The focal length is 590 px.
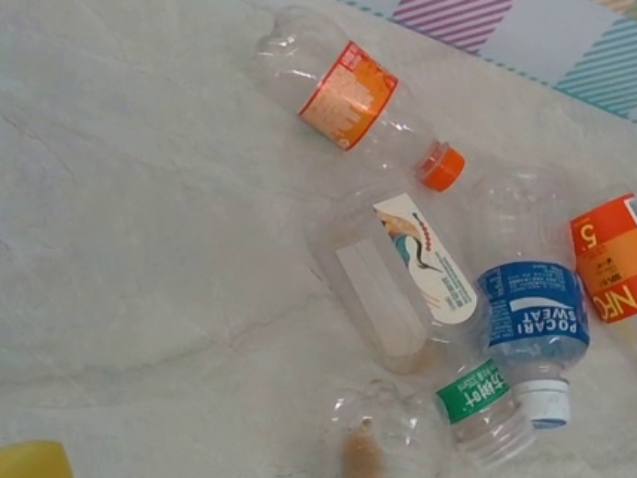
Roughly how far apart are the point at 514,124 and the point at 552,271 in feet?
0.64

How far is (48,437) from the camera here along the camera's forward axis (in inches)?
10.43

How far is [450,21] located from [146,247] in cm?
34.0

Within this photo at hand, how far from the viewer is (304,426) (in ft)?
1.00

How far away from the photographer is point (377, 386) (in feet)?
0.94

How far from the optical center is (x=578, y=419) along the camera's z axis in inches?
14.30

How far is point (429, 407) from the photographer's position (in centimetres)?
27.6

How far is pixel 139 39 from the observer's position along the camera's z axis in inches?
15.43

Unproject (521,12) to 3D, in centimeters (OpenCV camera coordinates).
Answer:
(17.4, -19.4, 49.1)

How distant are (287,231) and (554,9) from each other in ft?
1.04

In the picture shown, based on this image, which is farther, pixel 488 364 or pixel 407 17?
pixel 407 17

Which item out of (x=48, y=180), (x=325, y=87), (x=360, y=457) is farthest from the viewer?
(x=325, y=87)

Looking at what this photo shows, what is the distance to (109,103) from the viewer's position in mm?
360

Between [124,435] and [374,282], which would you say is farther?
[374,282]

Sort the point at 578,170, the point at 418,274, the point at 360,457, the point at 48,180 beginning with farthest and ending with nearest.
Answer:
the point at 578,170 > the point at 48,180 > the point at 418,274 > the point at 360,457

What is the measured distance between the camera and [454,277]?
0.31m

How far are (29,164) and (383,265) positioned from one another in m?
0.20

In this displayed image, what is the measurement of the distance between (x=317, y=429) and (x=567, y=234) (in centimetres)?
19.8

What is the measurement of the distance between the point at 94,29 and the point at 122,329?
0.667 ft

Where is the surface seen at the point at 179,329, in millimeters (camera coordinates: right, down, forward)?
(-72, 47, 308)

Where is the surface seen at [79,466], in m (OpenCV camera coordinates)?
(-0.106, 0.101, 0.263)

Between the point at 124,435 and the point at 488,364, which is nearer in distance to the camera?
the point at 124,435

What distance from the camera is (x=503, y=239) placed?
0.35 metres
